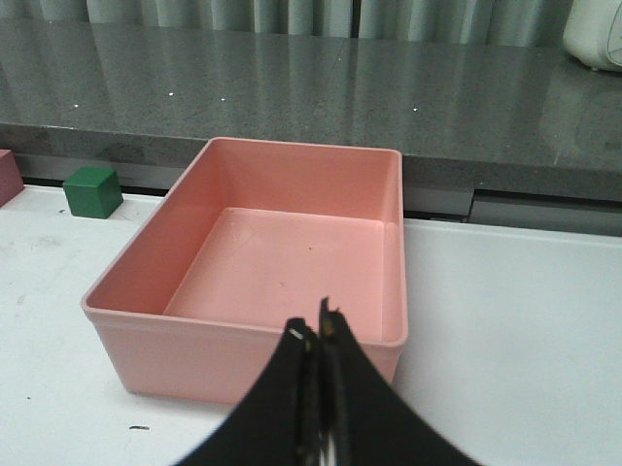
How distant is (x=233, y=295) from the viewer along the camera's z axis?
1.645 ft

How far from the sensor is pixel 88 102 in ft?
2.361

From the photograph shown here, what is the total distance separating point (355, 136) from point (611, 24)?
0.555 metres

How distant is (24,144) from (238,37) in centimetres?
58.0

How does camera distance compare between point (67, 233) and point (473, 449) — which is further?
point (67, 233)

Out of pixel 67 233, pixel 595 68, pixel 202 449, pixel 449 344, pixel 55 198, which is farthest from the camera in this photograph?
pixel 595 68

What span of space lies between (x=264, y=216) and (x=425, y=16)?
28.18 inches

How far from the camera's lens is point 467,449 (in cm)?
37.0

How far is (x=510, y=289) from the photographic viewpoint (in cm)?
52.4

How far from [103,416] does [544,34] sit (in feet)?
3.684

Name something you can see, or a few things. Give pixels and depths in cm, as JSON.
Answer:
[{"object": "pink bin", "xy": [283, 252], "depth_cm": 56.4}]

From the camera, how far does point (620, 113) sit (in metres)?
0.731

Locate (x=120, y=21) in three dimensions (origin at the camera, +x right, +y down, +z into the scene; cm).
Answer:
(-46.6, -49.6, 119.8)

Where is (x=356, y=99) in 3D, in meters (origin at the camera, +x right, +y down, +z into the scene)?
(0.077, -0.195, 0.766)

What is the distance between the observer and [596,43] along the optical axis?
869 mm

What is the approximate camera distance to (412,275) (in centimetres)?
54.0

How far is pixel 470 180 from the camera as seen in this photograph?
0.598 meters

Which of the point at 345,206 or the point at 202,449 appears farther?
the point at 345,206
